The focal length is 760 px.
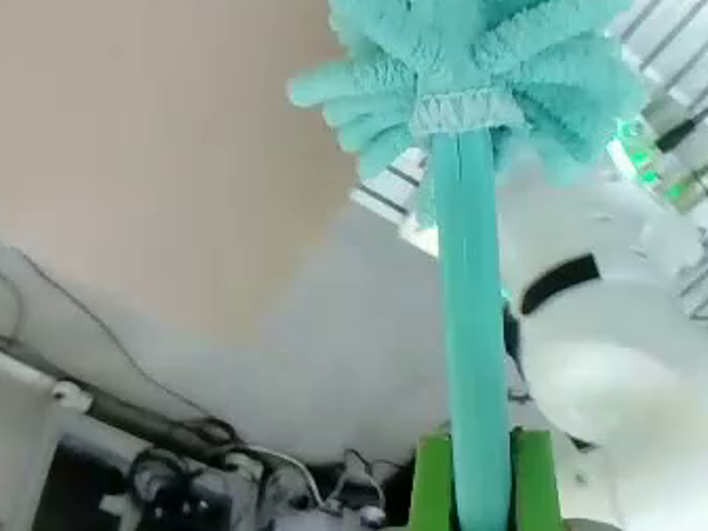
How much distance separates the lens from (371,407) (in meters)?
1.876

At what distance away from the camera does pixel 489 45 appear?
113 millimetres

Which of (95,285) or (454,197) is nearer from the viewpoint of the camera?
(454,197)

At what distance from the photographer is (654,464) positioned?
34.0 cm

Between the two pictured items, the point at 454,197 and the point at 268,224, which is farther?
the point at 268,224

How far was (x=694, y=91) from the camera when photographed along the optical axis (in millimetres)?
567

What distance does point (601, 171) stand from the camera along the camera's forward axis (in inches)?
20.44

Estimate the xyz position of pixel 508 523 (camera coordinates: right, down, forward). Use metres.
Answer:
(0.025, 0.042, 0.118)

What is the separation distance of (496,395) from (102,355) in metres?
1.871

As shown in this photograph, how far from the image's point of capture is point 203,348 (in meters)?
1.804

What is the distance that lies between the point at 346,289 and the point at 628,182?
115.3 centimetres

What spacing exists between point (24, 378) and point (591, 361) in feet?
5.952

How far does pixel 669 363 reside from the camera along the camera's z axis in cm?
37.8

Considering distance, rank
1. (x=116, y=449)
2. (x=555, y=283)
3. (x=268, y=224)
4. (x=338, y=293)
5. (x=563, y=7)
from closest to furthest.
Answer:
(x=563, y=7)
(x=555, y=283)
(x=268, y=224)
(x=338, y=293)
(x=116, y=449)

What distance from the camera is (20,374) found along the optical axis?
6.203 feet

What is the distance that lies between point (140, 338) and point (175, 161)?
141.3cm

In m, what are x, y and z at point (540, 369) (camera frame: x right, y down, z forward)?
(0.111, 0.063, 0.447)

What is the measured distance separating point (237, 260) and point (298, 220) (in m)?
0.056

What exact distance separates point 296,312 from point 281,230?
1204 millimetres

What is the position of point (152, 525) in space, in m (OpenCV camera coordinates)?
(-0.520, 0.655, 1.827)

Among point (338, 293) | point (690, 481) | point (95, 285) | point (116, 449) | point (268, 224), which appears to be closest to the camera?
point (690, 481)

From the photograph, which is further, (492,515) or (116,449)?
(116,449)

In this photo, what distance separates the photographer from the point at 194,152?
1.536 ft
